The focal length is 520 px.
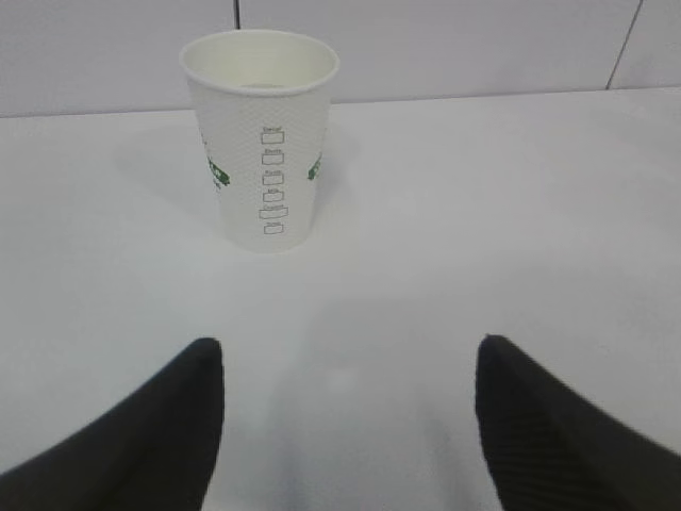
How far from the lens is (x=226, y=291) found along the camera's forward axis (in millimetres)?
303

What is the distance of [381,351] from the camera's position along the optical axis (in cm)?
28.3

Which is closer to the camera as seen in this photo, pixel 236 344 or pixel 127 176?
pixel 236 344

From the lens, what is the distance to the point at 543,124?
52.6 centimetres

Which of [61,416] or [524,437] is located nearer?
[524,437]

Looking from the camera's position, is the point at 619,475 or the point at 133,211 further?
the point at 133,211

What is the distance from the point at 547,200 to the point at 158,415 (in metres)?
0.389

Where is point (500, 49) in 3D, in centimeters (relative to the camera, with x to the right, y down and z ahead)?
(16.3, -19.9, 54.8)

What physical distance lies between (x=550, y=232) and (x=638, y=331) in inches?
3.80

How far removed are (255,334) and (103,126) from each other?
0.282m

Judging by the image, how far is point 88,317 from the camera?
0.908 feet

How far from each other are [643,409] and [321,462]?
16.9cm

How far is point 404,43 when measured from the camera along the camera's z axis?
0.518 meters

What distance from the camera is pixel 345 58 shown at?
51.4 cm

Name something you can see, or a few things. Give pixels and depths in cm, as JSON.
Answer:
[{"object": "cup", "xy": [263, 139], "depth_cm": 27.4}]

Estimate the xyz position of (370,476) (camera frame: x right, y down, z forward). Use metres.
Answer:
(0.012, 0.102, 0.228)

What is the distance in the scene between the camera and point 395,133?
19.49 inches

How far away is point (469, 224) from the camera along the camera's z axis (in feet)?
1.270
